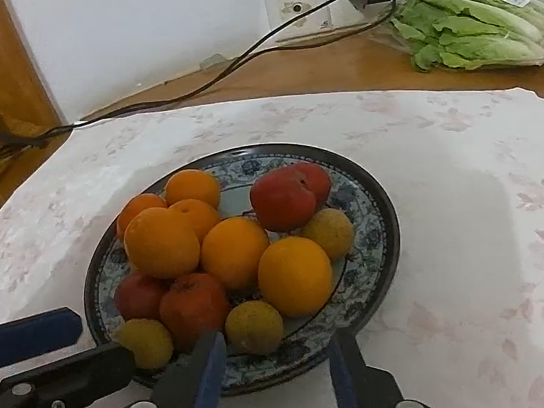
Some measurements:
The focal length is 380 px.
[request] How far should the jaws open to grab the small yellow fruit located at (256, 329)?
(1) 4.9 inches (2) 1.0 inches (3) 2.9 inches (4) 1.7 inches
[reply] 2
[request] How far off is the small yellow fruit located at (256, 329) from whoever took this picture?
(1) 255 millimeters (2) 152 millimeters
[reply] 2
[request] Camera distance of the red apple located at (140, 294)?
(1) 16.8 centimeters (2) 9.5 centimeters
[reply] 1
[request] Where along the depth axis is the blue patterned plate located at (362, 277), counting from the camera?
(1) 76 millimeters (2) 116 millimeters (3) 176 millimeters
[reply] 3
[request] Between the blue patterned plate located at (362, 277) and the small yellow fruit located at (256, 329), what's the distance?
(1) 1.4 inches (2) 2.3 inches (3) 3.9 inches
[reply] 2
